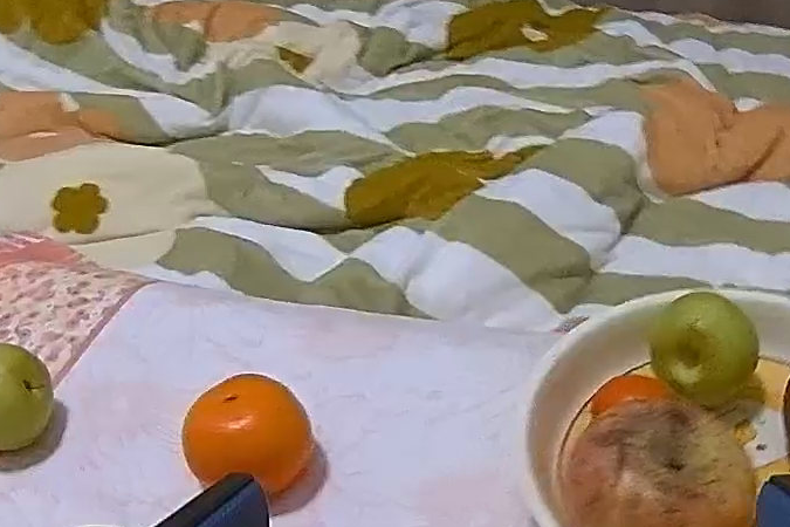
Q: Grasp planning: width of the green apple at (705, 348), in inches?
A: 2.0
Q: What's the z-distance of the green apple at (705, 348) from the camera, in inches?
A: 15.0
